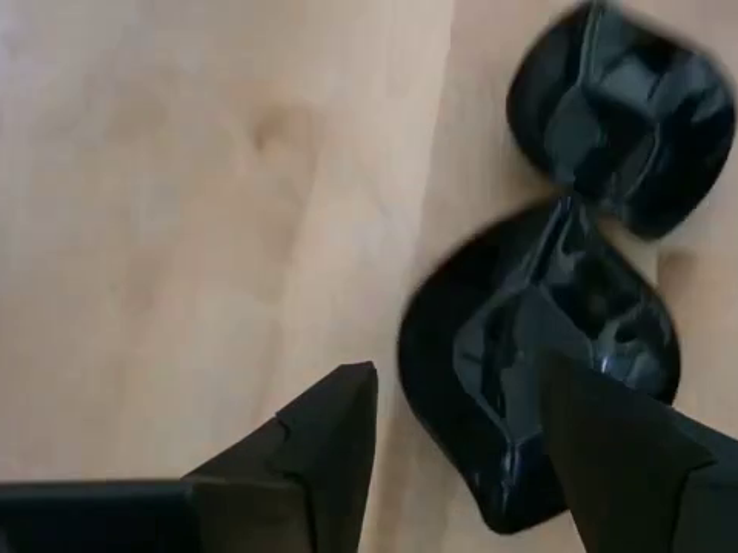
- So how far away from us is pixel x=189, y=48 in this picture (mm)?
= 259
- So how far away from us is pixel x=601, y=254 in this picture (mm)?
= 163
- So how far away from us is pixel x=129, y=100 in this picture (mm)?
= 248
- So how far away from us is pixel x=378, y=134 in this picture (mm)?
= 234
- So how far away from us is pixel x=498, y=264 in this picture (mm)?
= 163
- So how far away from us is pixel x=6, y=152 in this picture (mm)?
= 240
